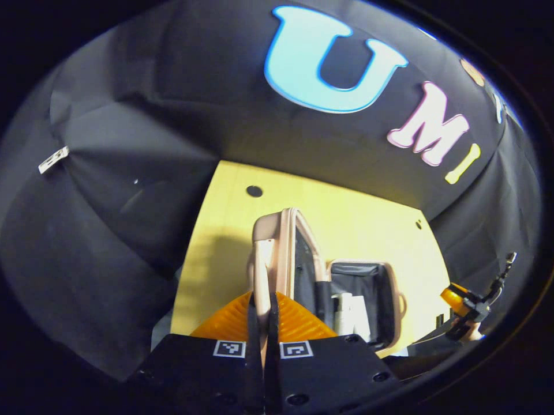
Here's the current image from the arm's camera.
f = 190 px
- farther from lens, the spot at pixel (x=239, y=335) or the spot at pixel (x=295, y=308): The spot at pixel (x=295, y=308)
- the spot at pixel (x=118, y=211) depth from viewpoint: 41 centimeters
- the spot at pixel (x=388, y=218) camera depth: 73 centimeters
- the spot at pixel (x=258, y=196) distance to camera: 58 centimeters
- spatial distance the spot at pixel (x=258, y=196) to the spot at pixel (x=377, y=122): 45 centimeters
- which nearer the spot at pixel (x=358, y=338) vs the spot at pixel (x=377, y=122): The spot at pixel (x=358, y=338)
